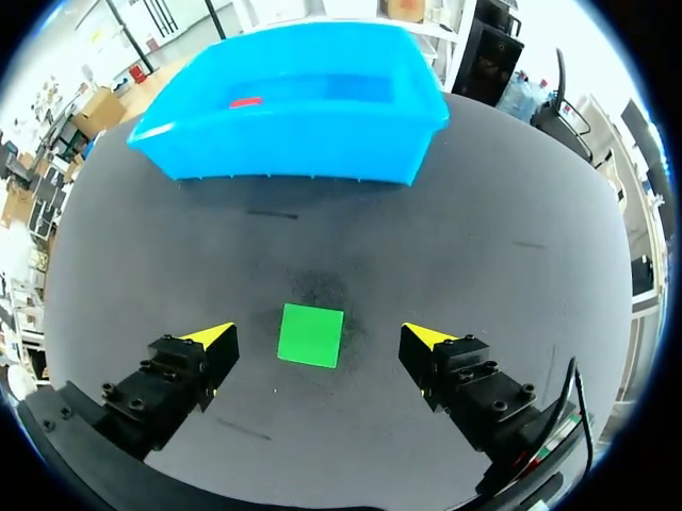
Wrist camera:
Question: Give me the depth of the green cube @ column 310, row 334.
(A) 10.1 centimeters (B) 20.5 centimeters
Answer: A

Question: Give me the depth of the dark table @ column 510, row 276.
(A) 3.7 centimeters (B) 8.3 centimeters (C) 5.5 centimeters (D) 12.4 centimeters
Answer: D

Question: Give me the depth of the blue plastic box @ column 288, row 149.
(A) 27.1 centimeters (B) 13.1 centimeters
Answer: B

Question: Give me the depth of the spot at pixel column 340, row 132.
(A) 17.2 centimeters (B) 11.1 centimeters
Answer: B

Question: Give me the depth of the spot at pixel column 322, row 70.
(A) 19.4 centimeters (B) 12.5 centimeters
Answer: A

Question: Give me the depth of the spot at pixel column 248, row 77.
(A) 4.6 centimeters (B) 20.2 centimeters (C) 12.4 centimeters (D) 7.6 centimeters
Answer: B

